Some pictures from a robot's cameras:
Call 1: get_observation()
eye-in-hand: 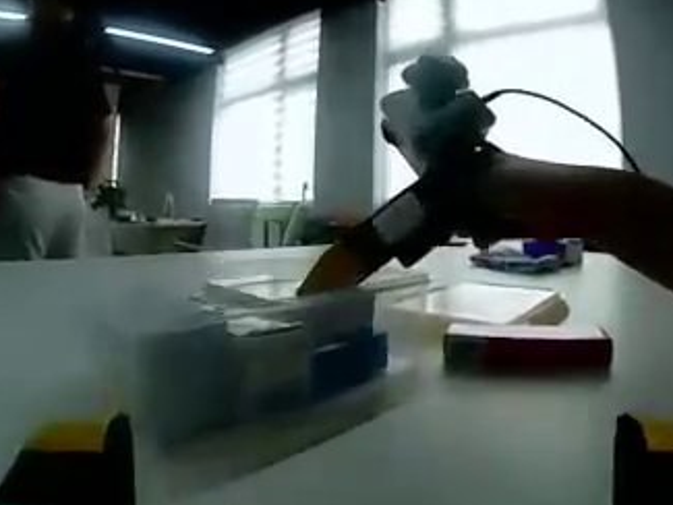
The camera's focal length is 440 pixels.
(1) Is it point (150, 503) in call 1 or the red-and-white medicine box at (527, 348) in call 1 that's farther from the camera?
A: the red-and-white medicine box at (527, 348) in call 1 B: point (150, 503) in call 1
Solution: A: the red-and-white medicine box at (527, 348) in call 1
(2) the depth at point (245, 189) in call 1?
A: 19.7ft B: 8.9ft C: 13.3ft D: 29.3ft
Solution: C: 13.3ft
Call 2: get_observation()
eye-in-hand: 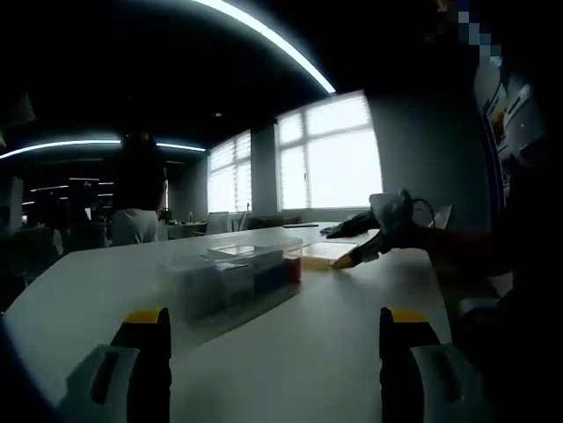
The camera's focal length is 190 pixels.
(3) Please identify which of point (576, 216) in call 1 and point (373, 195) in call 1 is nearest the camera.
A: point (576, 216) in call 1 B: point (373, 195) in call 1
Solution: A: point (576, 216) in call 1
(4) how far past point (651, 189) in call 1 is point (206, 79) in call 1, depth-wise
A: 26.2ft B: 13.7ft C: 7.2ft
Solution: B: 13.7ft
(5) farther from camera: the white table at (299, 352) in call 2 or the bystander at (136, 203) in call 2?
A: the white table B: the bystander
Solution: B: the bystander
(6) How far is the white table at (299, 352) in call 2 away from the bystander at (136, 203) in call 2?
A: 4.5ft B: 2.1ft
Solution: A: 4.5ft
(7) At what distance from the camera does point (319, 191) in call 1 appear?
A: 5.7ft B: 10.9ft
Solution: B: 10.9ft
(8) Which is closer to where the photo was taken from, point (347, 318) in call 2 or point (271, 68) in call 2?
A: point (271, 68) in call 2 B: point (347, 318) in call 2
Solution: B: point (347, 318) in call 2
